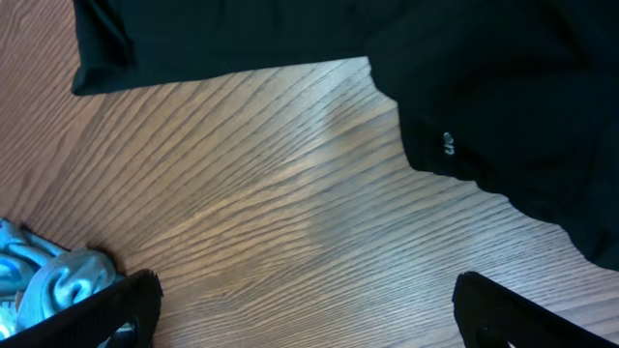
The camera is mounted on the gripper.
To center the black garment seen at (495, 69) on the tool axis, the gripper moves 0.08 meters right and 0.06 meters up.
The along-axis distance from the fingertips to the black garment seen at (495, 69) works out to 0.06 meters.
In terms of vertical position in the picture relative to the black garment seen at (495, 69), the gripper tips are further down.
